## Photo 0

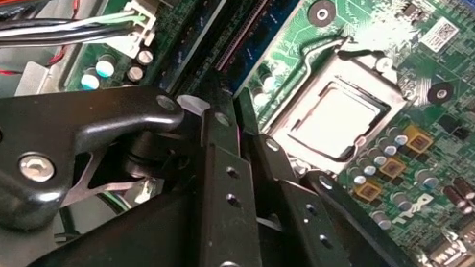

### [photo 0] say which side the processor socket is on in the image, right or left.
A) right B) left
A

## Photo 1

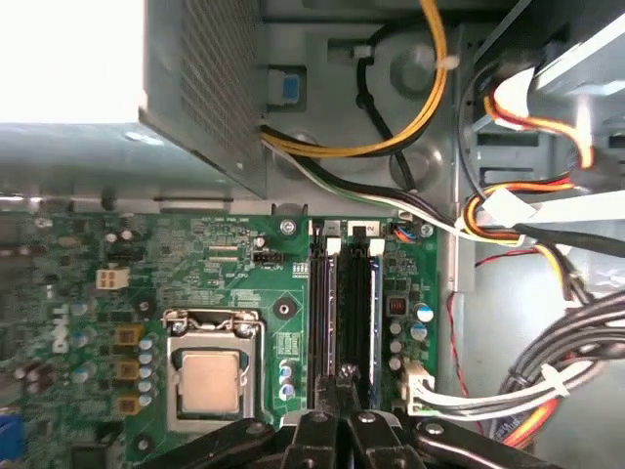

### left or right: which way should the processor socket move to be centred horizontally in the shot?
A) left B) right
B

